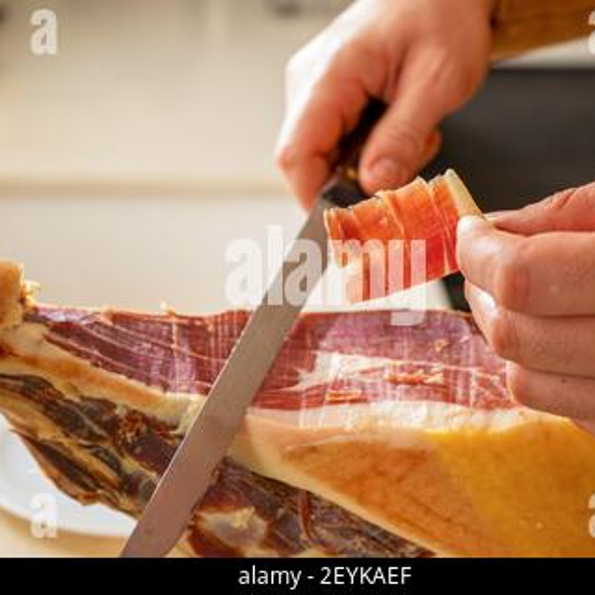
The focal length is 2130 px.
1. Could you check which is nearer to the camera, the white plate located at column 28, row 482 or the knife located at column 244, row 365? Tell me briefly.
The knife, by the look of it.
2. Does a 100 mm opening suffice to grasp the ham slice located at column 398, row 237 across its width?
Yes.
